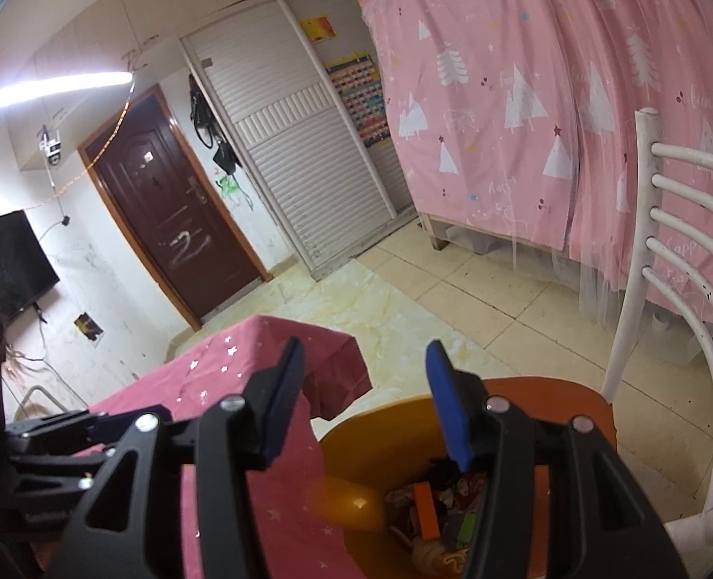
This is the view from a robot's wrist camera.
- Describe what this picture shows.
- A tilted view of a room from behind a black gripper, with a pink-covered table, an open container of small items, a white-framed chair, a pink curtain and a closed door.
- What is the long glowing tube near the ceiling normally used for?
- Lighting the room
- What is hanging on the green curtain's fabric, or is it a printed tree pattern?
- The curtain is pink, with printed white trees.
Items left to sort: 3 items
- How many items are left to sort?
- 3 items
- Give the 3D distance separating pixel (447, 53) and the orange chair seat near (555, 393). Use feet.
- 4.0 feet
